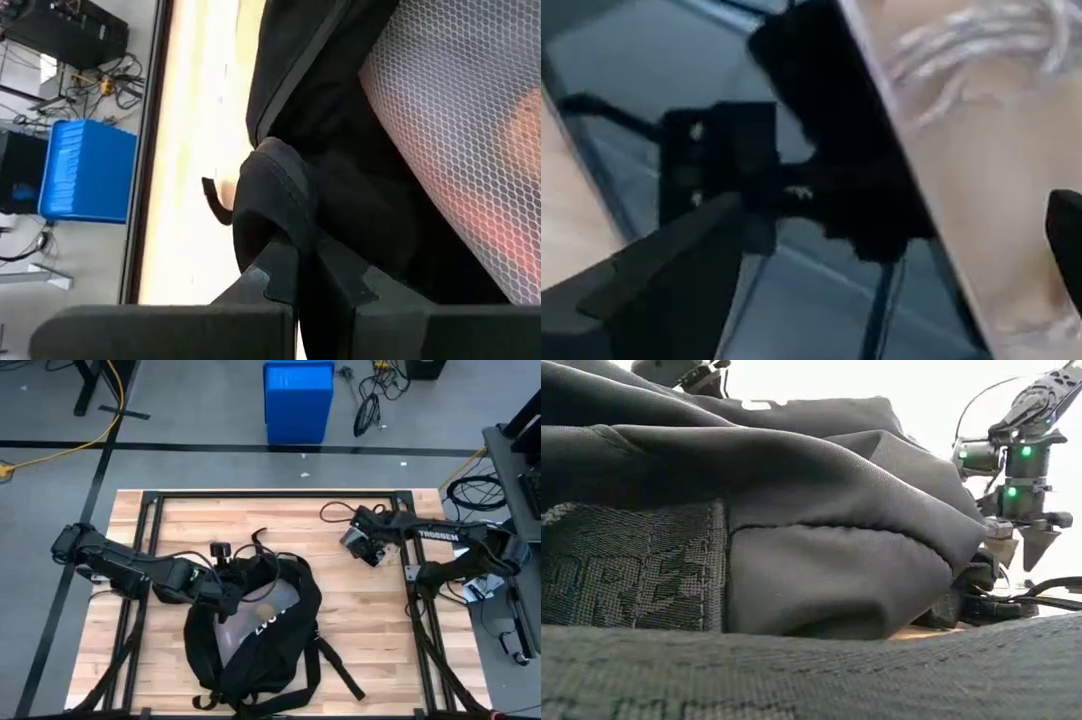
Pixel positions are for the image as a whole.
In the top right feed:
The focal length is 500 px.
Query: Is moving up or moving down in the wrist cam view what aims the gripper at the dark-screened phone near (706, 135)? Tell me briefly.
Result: Should be up.
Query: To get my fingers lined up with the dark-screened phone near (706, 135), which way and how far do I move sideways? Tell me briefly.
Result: Estimate: 4.2 cm left.
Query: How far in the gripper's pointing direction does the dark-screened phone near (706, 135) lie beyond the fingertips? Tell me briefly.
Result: Approximately 0.7 cm.
